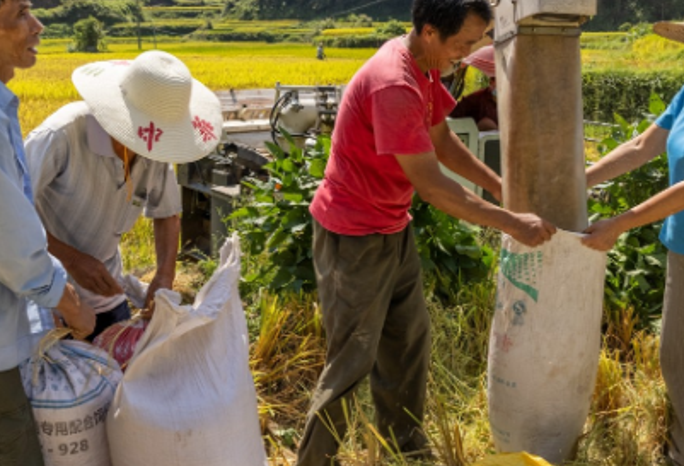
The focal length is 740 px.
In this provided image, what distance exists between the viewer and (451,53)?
2301 mm

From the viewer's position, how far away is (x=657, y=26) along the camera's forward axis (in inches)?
108

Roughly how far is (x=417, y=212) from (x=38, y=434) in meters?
2.36

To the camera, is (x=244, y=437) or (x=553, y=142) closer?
(x=244, y=437)

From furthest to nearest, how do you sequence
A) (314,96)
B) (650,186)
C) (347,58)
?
(347,58) > (314,96) > (650,186)

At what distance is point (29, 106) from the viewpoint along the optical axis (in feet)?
42.7

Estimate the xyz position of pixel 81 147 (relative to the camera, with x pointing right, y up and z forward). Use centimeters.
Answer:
(-82, 27, 225)

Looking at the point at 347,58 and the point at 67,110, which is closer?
the point at 67,110

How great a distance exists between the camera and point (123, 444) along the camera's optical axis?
6.35 ft

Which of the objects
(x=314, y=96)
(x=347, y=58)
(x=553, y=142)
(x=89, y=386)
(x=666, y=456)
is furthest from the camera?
(x=347, y=58)

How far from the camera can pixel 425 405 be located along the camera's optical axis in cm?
310

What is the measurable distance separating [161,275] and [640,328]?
2.52 meters

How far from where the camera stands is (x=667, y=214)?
2.37 m

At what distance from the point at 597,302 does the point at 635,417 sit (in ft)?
1.92

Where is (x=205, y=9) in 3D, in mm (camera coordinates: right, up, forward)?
(-14643, 24005, 76876)

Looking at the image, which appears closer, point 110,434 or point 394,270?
point 110,434

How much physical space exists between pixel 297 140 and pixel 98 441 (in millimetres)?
4376

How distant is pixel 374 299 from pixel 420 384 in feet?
1.56

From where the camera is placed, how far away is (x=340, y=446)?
8.23 feet

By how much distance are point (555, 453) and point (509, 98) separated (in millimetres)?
1176

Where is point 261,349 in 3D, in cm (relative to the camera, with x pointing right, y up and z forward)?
(-39, -55, 354)

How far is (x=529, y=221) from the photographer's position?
2288 mm

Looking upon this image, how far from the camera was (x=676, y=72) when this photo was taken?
15.1m
